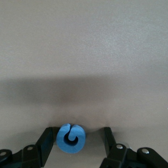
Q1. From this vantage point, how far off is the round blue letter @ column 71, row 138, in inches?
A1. The camera is 5.7 in from the round blue letter @ column 71, row 138.

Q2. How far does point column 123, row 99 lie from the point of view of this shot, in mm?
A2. About 144 mm from the camera.

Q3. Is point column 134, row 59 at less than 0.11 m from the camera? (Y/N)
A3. N.

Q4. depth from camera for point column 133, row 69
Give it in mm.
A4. 139 mm.

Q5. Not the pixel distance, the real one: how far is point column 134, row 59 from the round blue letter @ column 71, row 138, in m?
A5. That's roughly 0.106 m.

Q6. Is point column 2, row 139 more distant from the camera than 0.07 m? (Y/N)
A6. Y.

